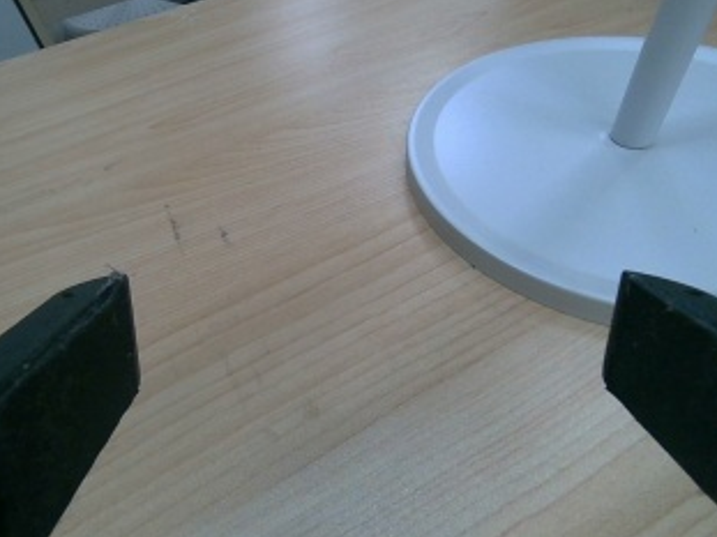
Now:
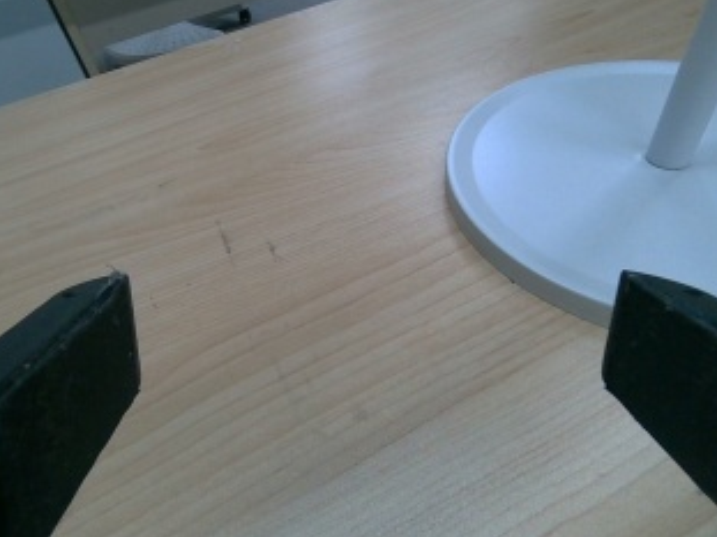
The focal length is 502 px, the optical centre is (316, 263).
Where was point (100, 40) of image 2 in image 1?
[56, 12]
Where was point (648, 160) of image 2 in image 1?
[612, 139]
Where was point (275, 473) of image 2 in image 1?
[221, 476]
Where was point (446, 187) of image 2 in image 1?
[407, 168]
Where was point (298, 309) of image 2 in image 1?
[250, 299]
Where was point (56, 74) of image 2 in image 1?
[10, 49]
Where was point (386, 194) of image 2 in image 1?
[345, 176]
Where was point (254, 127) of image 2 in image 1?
[209, 105]
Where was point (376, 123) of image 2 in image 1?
[337, 100]
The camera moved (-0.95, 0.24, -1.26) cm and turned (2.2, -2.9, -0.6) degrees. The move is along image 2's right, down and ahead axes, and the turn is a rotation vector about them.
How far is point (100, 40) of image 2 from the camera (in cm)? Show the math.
In image 1: (56, 12)
Lens distortion: small
Without the rotation = (56, 12) rotated by (-2.2, 2.9, 0.6) degrees = (94, 39)
Shift in x = 94 - 100 = -6 px, too small to triangulate
Depth ≈ 124.8 cm
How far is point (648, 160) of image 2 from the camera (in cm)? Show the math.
In image 1: (612, 139)
Lens distortion: small
Without the rotation = (612, 139) rotated by (-2.2, 2.9, 0.6) degrees = (646, 159)
Shift in x = 646 - 648 = -2 px, too small to triangulate
Depth ≈ 24.2 cm
